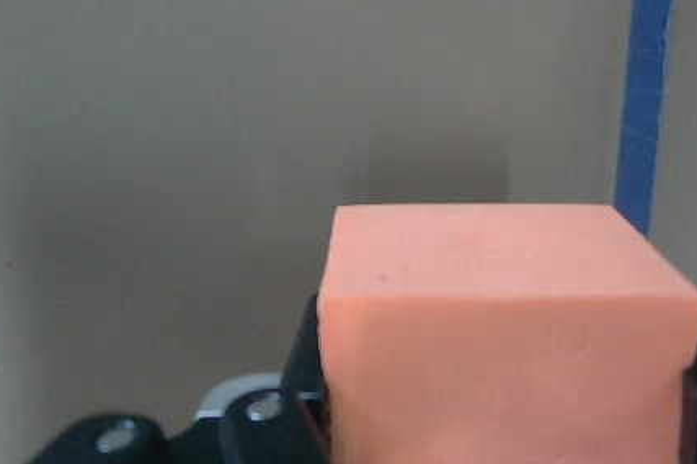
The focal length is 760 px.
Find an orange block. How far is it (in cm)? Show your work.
Location: (506, 345)
Edges: (325, 374), (679, 374)
Apparent size = 679 - 325 = 354 px
Physical size ≈ 5.7 cm
Distance = focal length · physical size / apparent size = 760 · 5.7 / 354 = 12.2 cm
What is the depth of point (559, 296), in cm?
11.9
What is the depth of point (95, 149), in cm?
18.4
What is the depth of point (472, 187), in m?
0.192
